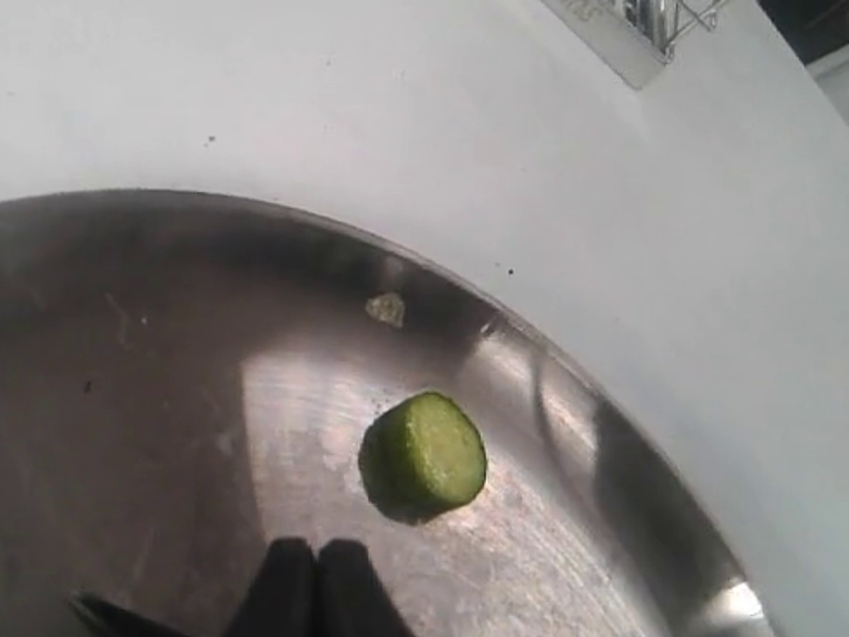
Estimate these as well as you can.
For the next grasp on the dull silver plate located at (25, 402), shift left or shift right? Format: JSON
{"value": "left"}
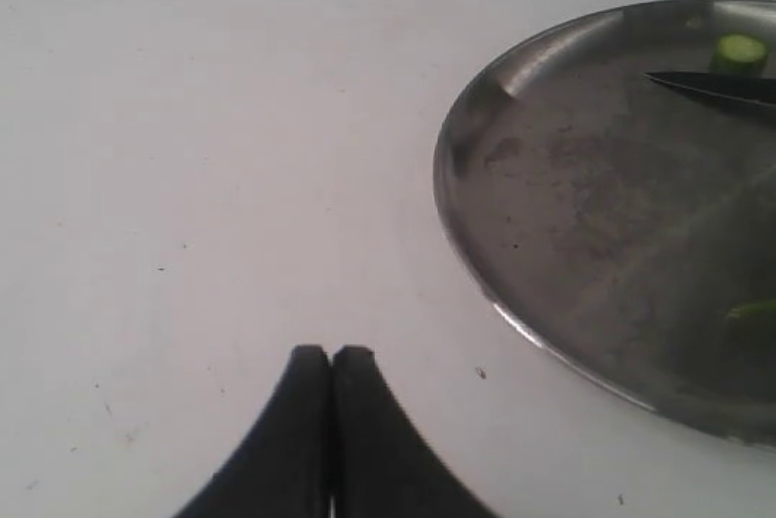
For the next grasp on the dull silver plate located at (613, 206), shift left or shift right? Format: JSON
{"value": "right"}
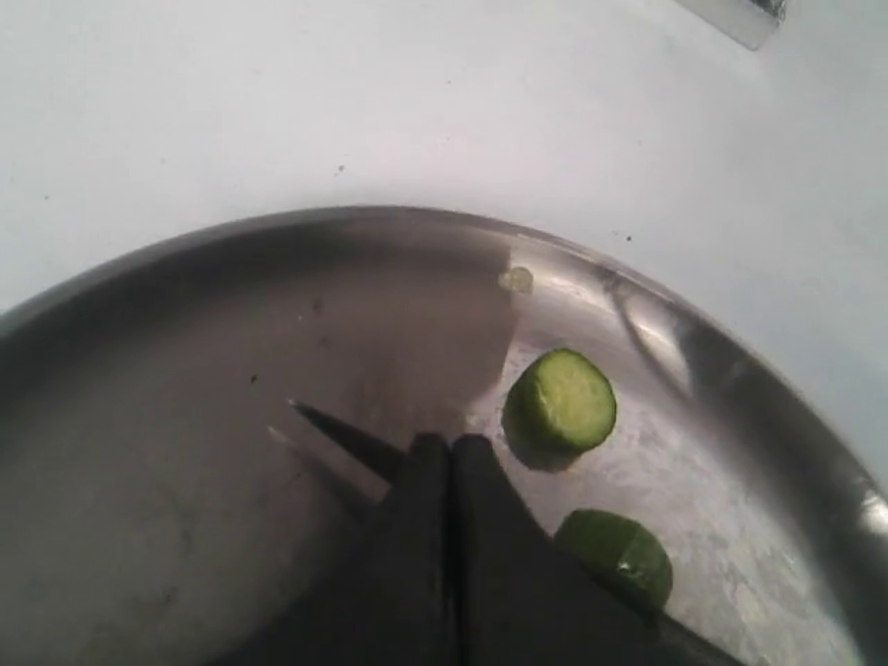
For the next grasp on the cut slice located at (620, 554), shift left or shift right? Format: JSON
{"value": "right"}
